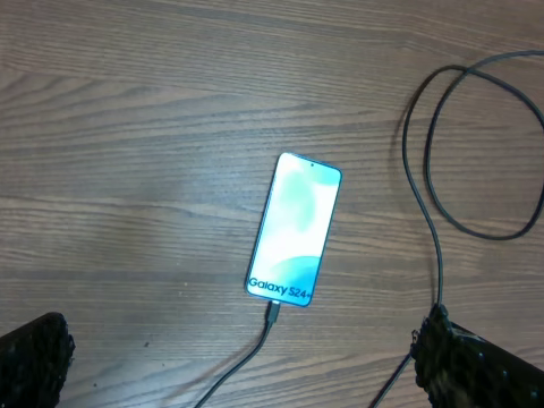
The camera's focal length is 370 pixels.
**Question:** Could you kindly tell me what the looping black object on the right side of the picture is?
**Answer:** A cable

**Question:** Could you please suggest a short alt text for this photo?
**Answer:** Plugged-in smartphone on a wooden-look table

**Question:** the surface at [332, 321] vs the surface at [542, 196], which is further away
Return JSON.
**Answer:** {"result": "surface at [542, 196]"}

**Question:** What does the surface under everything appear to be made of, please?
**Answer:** Wood, or a wood-look laminate

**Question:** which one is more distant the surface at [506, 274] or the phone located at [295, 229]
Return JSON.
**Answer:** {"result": "surface at [506, 274]"}

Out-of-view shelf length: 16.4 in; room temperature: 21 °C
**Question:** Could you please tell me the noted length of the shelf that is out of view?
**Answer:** 16.4 in

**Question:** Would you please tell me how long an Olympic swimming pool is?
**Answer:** 50 metres

